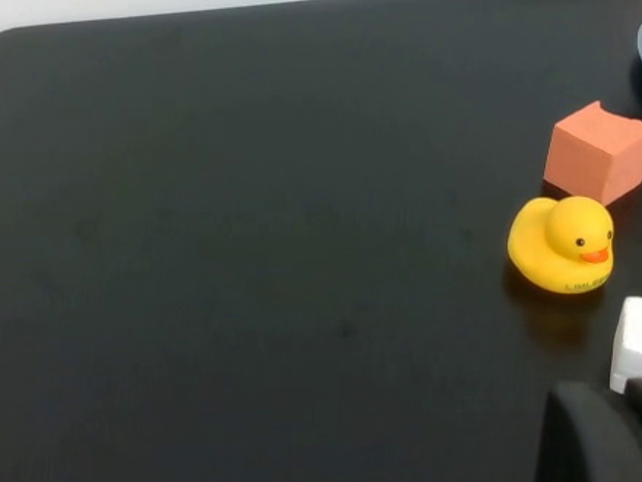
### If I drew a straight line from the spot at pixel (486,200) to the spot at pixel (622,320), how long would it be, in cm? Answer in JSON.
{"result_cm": 12.7}

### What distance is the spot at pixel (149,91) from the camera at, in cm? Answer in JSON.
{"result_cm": 61.2}

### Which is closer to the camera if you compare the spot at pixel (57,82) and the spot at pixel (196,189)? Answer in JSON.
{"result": "spot at pixel (196,189)"}

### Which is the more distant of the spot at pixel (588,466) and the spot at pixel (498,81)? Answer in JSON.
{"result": "spot at pixel (498,81)"}

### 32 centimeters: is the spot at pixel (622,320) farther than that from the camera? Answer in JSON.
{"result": true}

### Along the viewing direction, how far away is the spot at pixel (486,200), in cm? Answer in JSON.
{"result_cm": 51.8}

